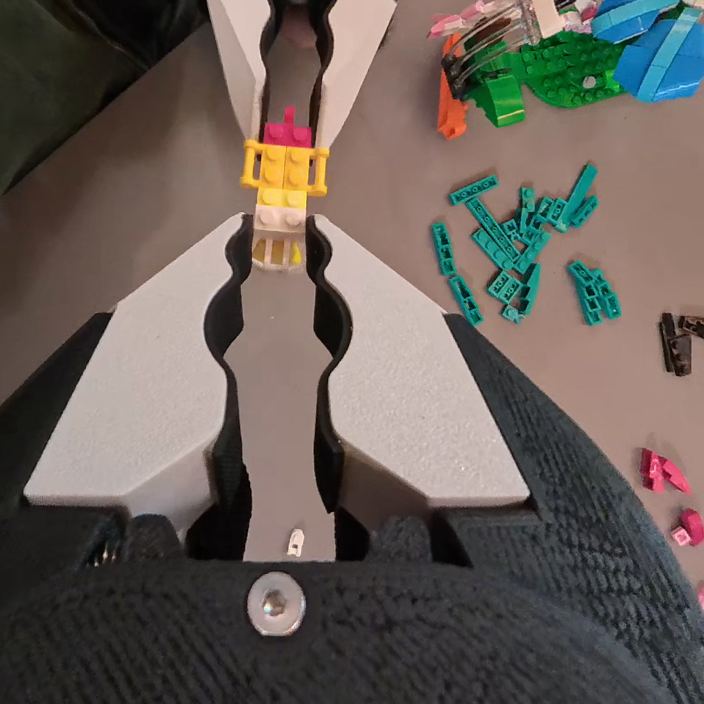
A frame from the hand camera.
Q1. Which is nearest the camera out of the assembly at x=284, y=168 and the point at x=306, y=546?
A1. The assembly at x=284, y=168

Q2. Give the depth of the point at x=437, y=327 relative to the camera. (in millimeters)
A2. ~96 millimeters

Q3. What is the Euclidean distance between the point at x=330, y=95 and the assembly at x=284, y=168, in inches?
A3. ~1.2 inches

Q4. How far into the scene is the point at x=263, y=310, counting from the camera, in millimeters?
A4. ~300 millimeters

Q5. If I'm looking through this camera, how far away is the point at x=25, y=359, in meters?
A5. ~0.273 meters

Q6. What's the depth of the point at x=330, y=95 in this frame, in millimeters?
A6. ~153 millimeters

